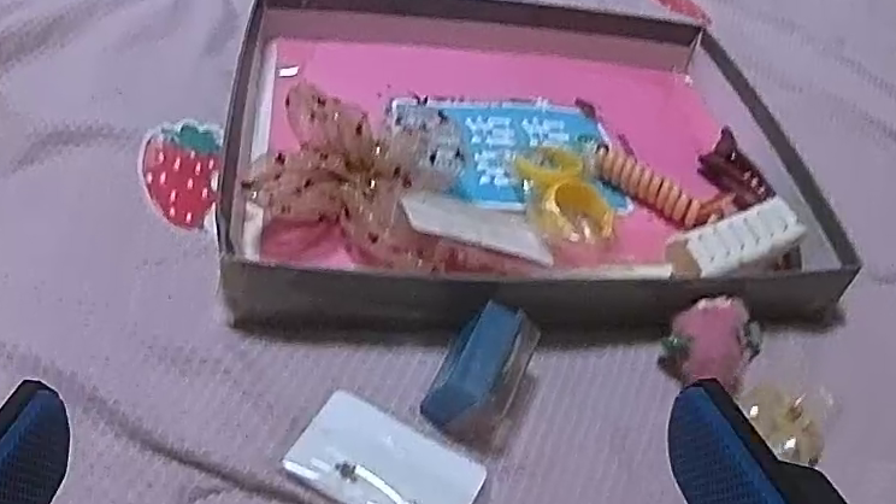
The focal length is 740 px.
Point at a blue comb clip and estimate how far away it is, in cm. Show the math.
Pixel: (481, 362)
Endpoints: (444, 359), (519, 389)
Size in the image = sqrt((519 - 444)**2 + (389 - 359)**2) = 81 px
Physical size ~ 3.0 cm
Depth = focal length * physical size / size in the image = 740 * 3.0 / 81 = 27.4 cm
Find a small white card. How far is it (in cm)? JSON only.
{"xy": [384, 473], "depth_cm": 24.5}
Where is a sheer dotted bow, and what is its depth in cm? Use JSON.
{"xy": [330, 175], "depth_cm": 33.4}
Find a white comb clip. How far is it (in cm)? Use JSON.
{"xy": [736, 244], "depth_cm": 30.8}
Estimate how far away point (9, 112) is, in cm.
36.4
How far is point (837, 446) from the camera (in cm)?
27.3
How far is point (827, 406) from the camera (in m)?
0.29
